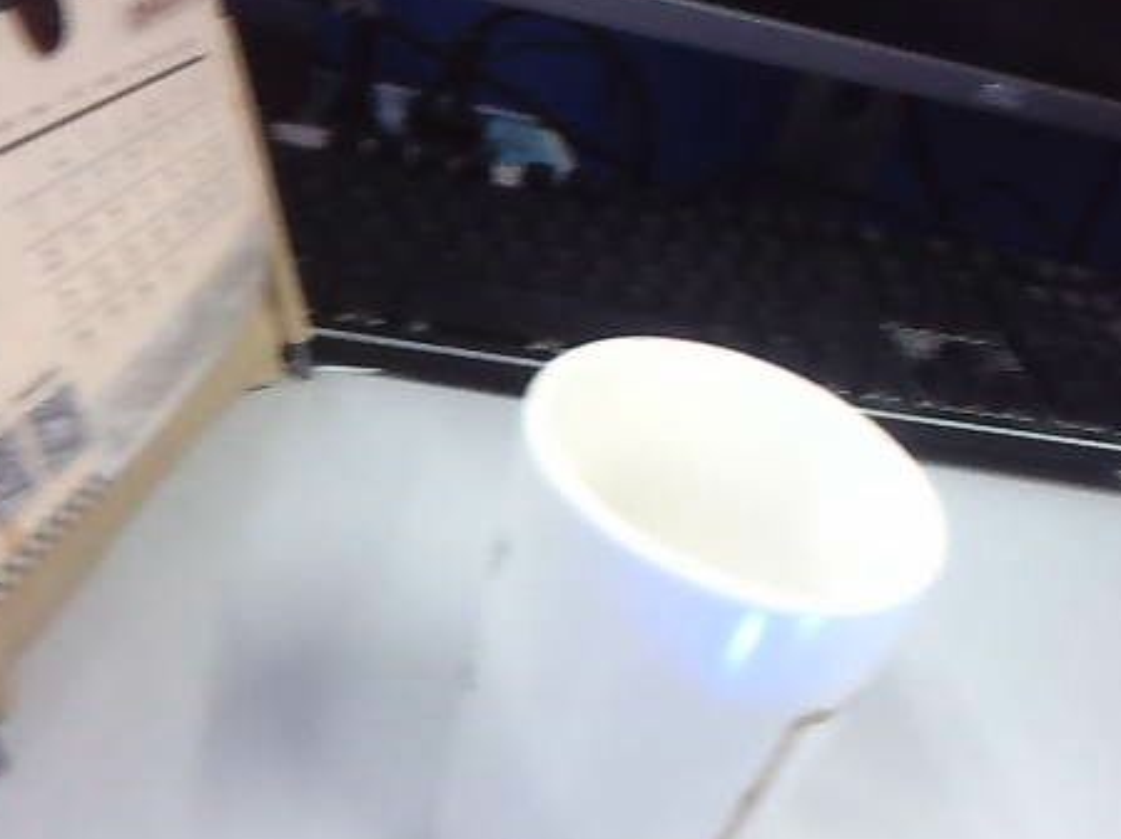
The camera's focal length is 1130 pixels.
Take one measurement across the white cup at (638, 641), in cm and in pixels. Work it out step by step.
Physical size ≈ 6.7 cm
Opposite edges: (491, 570), (816, 728)
Size in the image = √((816 − 491)² + (728 − 570)²) = 361 px
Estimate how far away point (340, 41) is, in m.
0.50
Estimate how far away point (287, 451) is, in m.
0.37
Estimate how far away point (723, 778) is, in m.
0.21
